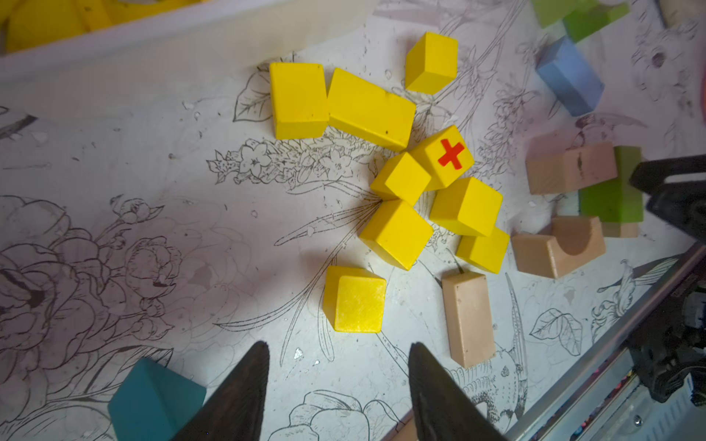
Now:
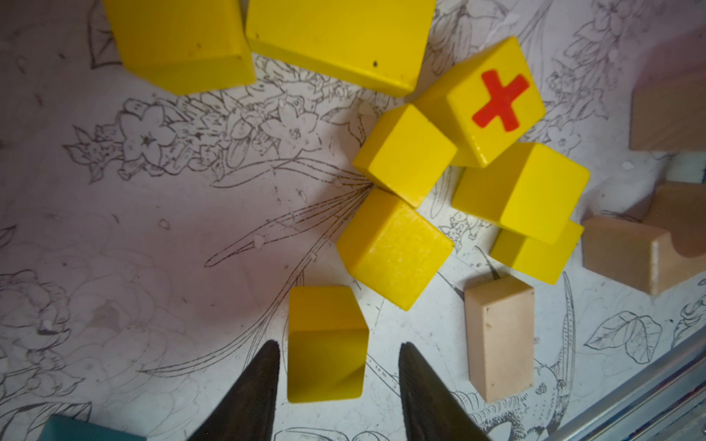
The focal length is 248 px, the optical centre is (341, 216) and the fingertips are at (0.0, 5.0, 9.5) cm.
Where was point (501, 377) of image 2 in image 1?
[472, 346]
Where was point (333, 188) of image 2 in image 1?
[358, 200]
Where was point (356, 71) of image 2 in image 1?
[377, 135]
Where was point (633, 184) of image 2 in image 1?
[538, 216]
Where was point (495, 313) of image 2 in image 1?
[462, 291]
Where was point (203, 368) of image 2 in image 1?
[260, 326]
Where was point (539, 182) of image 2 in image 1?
[476, 198]
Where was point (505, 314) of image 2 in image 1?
[469, 293]
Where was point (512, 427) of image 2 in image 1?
[487, 408]
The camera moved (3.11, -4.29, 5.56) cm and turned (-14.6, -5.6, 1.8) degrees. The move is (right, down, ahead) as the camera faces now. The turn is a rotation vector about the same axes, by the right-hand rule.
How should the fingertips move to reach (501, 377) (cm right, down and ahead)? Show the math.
Same point in image 1: (472, 346)
Lens distortion: small
With the camera's turn undone = (472, 346) rotated by (14.6, 5.6, -1.8) degrees = (494, 274)
Parallax in y = 274 − 377 = -103 px
Pixels from centre = 274 − 216 = 58 px
Depth = (focal length × move down − pixels from centre × move ahead) / parallax = (248 × (-4.29) − 58 × 5.56) / (-103) = (-1063.92 − 322.48) / (-103) = -1386.4 / (-103) = 13.5 cm
Right of the camera ≈ 8.8 cm
Down from the camera ≈ 8.3 cm
From the fingertips = (right, down, depth) − fingertips = (8.8, 8.3, 13.5) − (0.0, 5.0, 9.5) = (8.8, 3.3, 4.0) cm
Would the fingertips close on that exact spot? no
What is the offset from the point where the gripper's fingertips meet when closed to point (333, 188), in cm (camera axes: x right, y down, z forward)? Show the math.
Same point in image 1: (358, 200)
Lens distortion: small
With the camera's turn undone = (358, 200) rotated by (14.6, 5.6, -1.8) degrees = (383, 132)
Parallax in y = 132 − 188 = -56 px
Pixels from centre = 132 − 216 = -84 px
Depth = (focal length × move down − pixels from centre × move ahead) / parallax = (248 × (-4.29) − (-84) × 5.56) / (-56) = (-1063.92 − (-467.04)) / (-56) = -596.88 / (-56) = 10.7 cm
Right of the camera = (x − centre x) × depth / focal length = (333 − 341) × 10.7 / 248 = -0.3 cm
Down from the camera = (y − centre y) × depth / focal length = (188 − 216) × 10.7 / 248 = -1.2 cm
From the fingertips = (right, down, depth) − fingertips = (-0.3, -1.2, 10.7) − (0.0, 5.0, 9.5) = (-0.3, -6.2, 1.2) cm
Would the fingertips close on that exact spot? no
